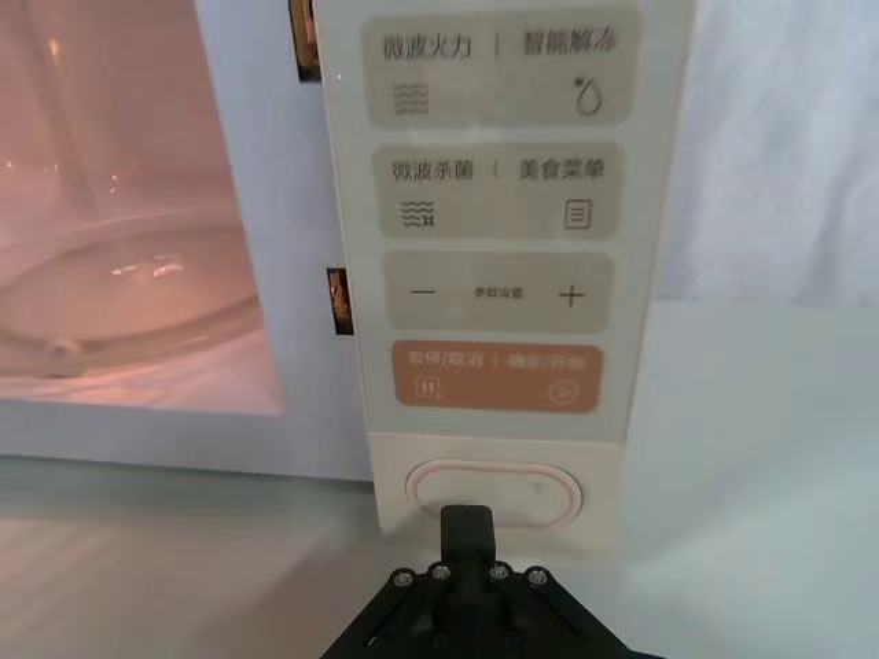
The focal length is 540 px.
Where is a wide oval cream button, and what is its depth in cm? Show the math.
Location: (526, 494)
Opposite edges: (406, 489), (582, 499)
Apparent size = √((582 - 406)² + (499 - 489)²) = 176 px
Real size ≈ 5.8 cm
Distance from the camera = focal length × real size / apparent size = 540 × 5.8 / 176 = 17.8 cm
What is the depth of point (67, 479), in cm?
24.6
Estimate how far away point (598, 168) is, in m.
0.122
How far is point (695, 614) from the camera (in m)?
0.184
